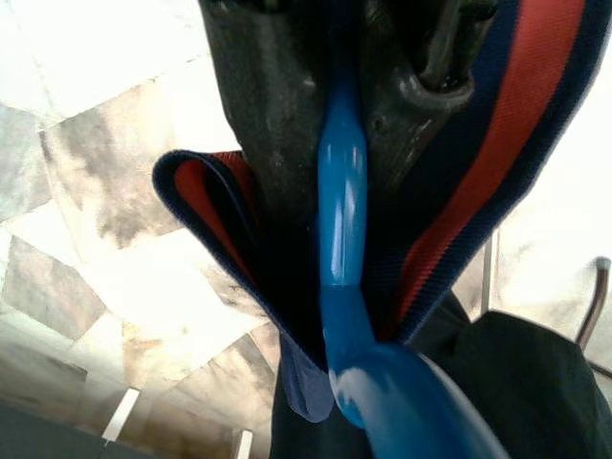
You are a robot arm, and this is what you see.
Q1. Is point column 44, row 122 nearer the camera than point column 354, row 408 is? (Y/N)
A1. N.

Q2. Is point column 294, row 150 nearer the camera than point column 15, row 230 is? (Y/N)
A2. Y.

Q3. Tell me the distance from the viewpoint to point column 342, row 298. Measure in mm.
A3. 73

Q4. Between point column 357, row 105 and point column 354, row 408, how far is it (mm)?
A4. 52

